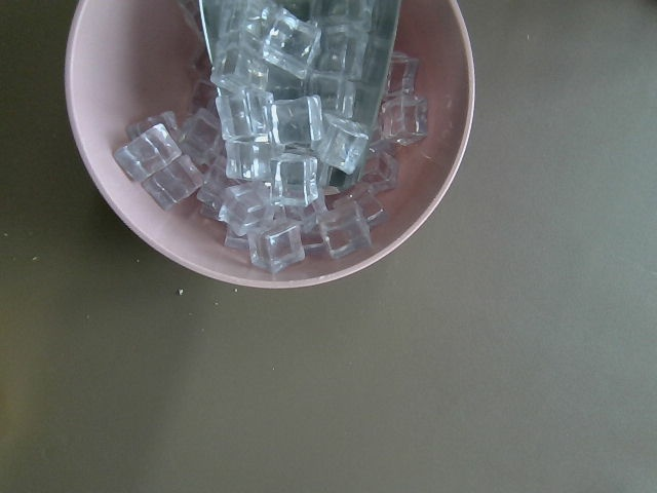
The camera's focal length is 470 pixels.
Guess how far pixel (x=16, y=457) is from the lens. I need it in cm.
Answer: 32.7 cm
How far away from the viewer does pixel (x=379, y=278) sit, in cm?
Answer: 34.2 cm
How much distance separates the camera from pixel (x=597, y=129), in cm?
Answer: 35.0 cm
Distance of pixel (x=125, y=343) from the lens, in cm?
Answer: 32.9 cm
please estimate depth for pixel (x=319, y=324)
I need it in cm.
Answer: 34.0 cm
